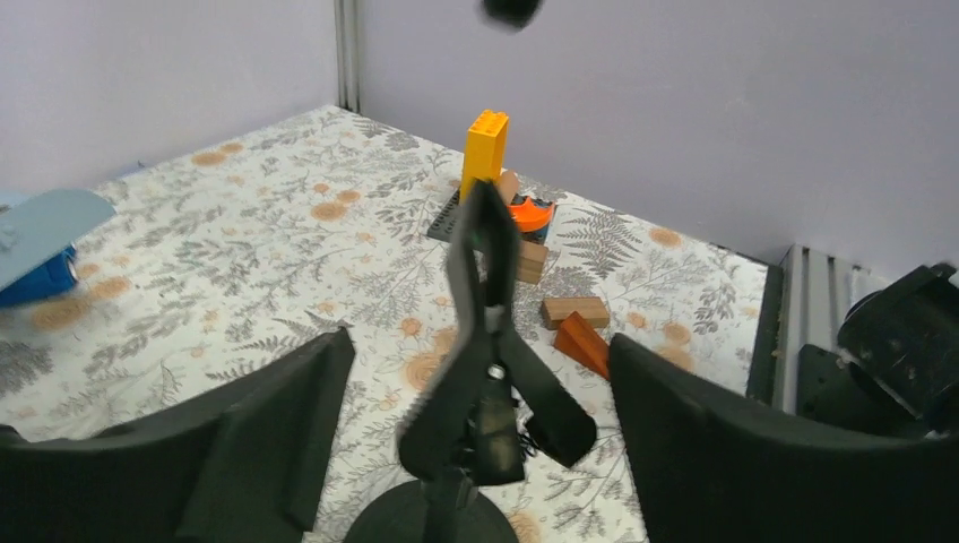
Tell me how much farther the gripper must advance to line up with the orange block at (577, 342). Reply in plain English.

Estimated 14.8 centimetres.

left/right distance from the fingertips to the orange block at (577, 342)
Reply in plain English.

Probably 8.5 centimetres to the right.

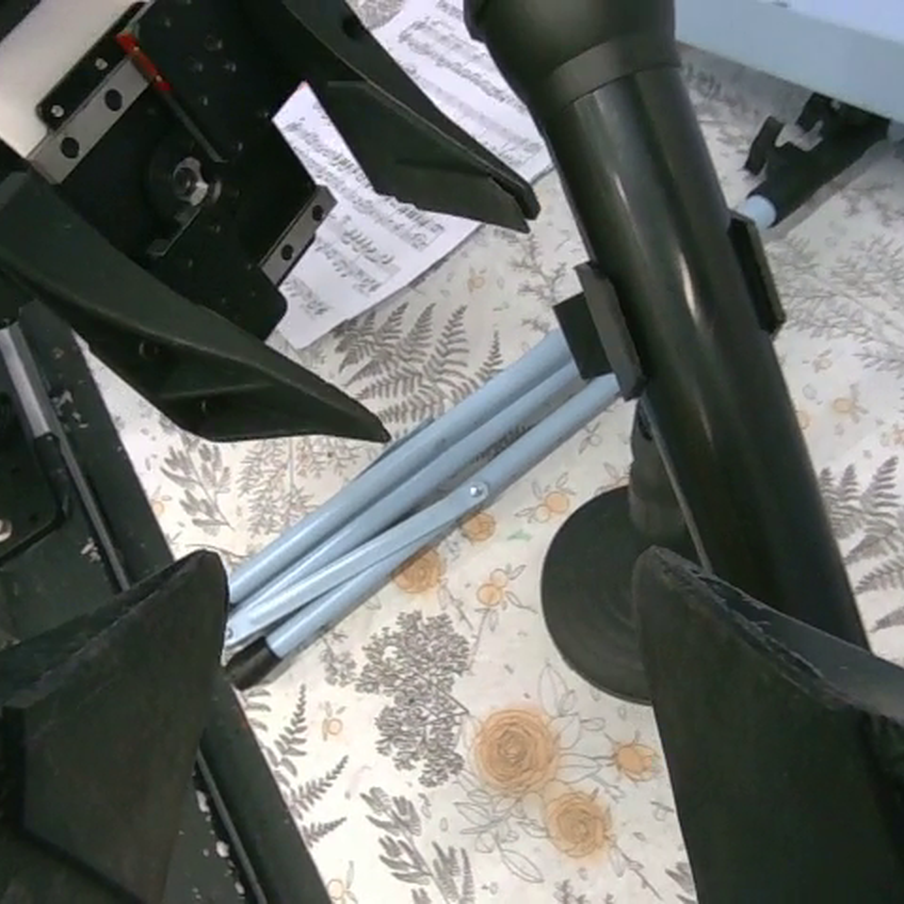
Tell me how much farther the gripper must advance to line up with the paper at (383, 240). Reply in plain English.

Estimated 37.3 centimetres.

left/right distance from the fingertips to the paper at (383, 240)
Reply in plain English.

Probably 3.3 centimetres to the left.

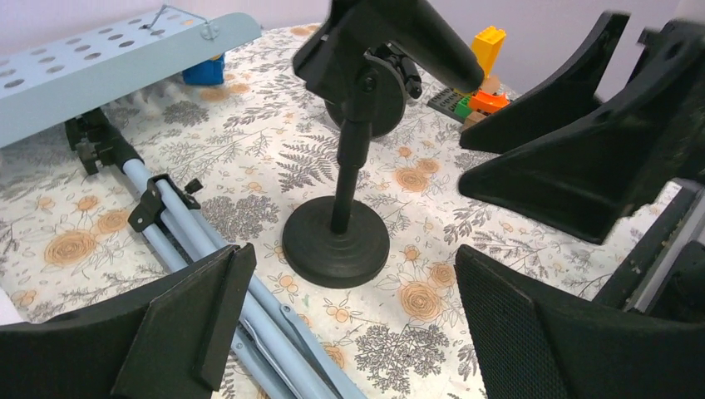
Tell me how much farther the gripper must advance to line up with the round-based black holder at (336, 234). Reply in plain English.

Estimated 12.2 centimetres.

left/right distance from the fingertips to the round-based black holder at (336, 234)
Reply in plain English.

Probably 1.6 centimetres to the left.

